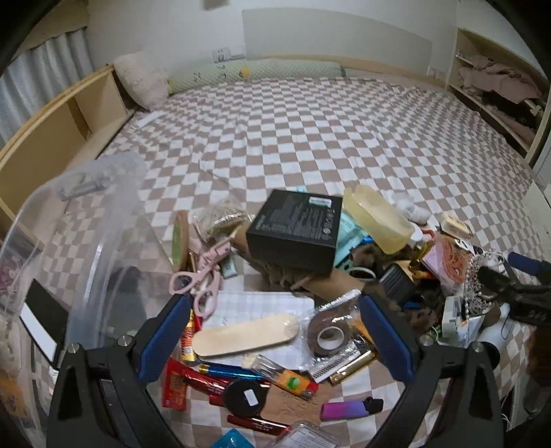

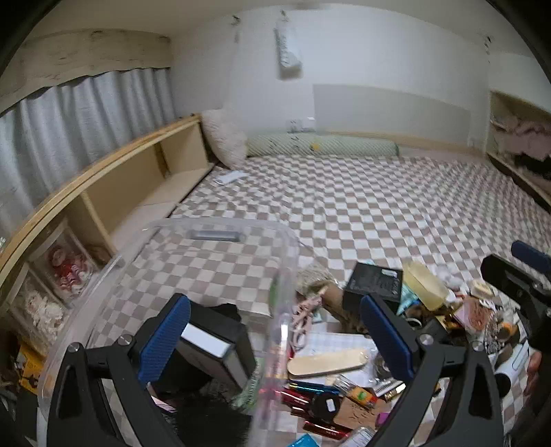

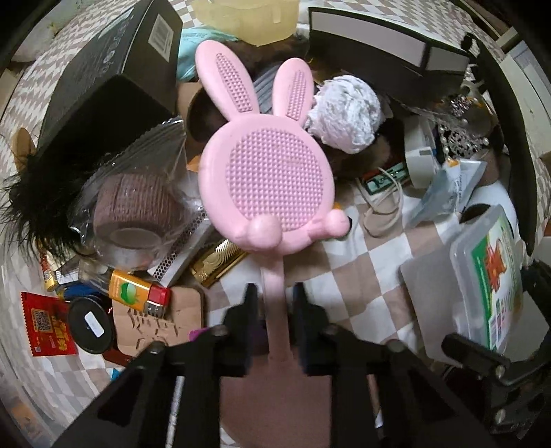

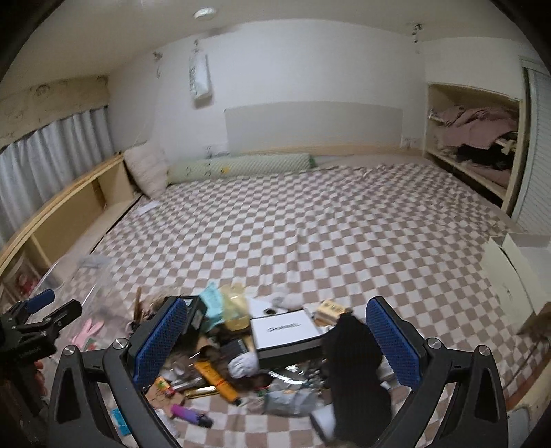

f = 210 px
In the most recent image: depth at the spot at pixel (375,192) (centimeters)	88
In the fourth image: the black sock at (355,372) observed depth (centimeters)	24
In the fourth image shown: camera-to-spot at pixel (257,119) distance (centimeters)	111
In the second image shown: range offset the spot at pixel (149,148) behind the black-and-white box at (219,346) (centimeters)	68
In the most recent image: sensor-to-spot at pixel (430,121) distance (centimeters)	103
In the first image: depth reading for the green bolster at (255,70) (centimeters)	77
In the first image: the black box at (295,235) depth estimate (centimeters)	22
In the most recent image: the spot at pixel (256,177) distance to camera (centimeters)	114
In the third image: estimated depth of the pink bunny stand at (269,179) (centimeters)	9
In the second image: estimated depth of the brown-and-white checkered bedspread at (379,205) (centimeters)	66
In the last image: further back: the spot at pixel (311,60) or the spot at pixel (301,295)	spot at pixel (311,60)
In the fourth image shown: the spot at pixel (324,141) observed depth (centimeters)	121
